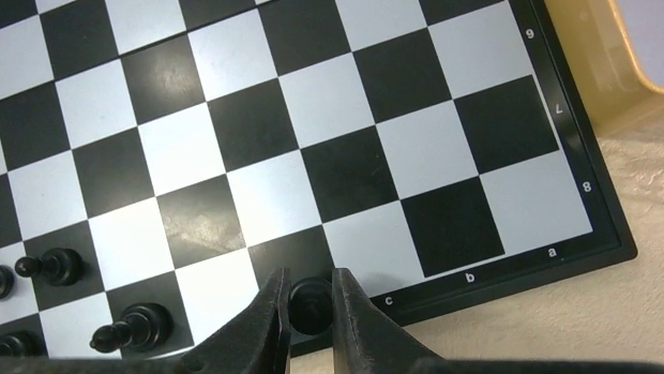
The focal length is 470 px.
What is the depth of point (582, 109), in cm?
17.5
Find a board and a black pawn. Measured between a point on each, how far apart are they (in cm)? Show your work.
Board: pixel (209, 123), depth: about 19.2 cm
Black pawn: pixel (142, 329), depth: about 17.9 cm
Offset in the image plane: about 8.5 cm
Depth offset = 19.2 - 17.9 = 1.3 cm
Total distance = sqrt(offset in the image plane^2 + depth offset^2) = sqrt(8.5^2 + 1.3^2) = 8.6 cm
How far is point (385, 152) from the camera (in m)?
0.182
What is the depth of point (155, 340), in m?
0.182
